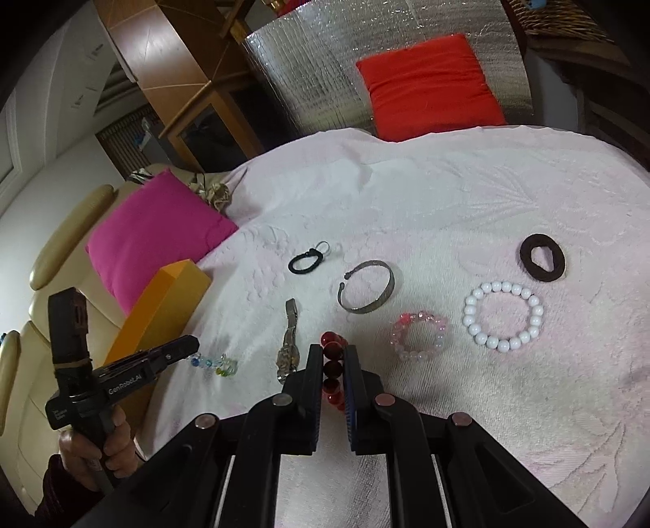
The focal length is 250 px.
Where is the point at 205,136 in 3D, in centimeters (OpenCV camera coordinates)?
(-52.8, -63.8, 84.2)

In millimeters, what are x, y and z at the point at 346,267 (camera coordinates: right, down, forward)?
(21, -19, 282)

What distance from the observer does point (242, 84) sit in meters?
0.732

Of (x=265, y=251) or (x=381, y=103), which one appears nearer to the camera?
(x=265, y=251)

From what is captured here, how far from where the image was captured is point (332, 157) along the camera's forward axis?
51.2 centimetres

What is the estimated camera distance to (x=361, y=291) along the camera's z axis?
248mm

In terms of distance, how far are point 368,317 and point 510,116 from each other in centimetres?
94.5

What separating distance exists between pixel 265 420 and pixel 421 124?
747 mm

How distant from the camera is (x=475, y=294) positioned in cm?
17.8

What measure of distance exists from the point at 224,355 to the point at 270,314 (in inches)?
3.02

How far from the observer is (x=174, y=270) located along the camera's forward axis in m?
0.466

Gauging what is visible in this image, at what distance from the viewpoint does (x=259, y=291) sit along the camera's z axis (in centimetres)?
33.5

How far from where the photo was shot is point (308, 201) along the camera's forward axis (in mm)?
479

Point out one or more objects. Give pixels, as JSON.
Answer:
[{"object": "pink bead bracelet", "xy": [419, 335]}, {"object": "red bead bracelet", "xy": [332, 368]}, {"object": "white bead bracelet", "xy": [503, 316]}, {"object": "dark ring", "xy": [542, 252]}]

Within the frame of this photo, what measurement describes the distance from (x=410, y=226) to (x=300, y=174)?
0.381 meters

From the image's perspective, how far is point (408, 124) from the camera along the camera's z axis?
22.72 inches

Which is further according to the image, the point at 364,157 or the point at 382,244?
the point at 364,157

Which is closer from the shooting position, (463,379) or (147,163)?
(463,379)
